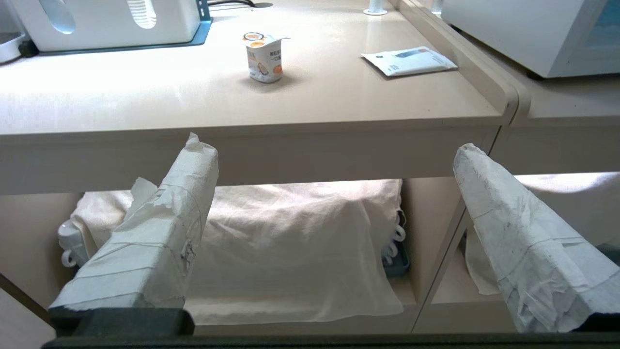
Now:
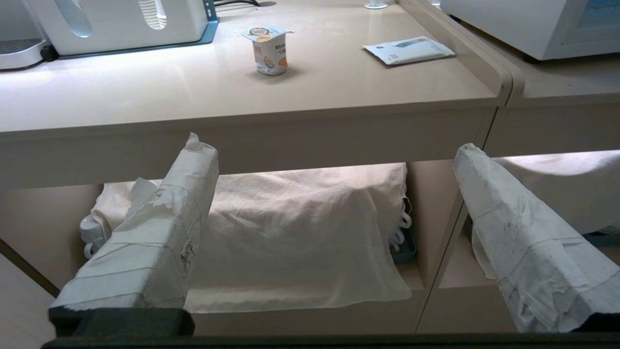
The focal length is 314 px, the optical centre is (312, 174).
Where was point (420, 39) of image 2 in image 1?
[421, 49]
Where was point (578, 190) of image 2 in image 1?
[574, 207]
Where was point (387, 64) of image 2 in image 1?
[387, 75]
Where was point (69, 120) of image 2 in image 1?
[43, 125]
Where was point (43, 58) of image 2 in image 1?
[22, 54]
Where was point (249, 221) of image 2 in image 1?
[238, 230]
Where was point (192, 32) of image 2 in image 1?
[183, 32]
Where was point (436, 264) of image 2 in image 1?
[429, 280]
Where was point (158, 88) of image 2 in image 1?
[144, 93]
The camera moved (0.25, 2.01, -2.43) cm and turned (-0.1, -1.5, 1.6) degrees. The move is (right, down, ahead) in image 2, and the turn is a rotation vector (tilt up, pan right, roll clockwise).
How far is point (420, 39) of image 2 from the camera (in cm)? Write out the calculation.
In image 1: (421, 49)
Lens distortion: small
With the camera's turn undone = (421, 49) rotated by (0.1, 1.5, -1.6) degrees = (427, 44)
Disparity in x = 427 - 420 = 7 px, too small to triangulate
Depth ≈ 54.9 cm
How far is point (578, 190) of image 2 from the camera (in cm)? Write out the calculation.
In image 1: (574, 207)
Lens distortion: small
With the camera's turn undone = (574, 207) rotated by (0.1, 1.5, -1.6) degrees = (589, 200)
Disparity in x = 589 - 578 = 11 px
Pixels from centre = 589 - 312 = 277 px
Depth = (focal length · move right - pixels from centre · move ahead) / disparity = (314 · 0.25 - 277 · (-2.43)) / 11 = (78.5 - (-673.11)) / 11 = 751.61 / 11 = 68.3 cm
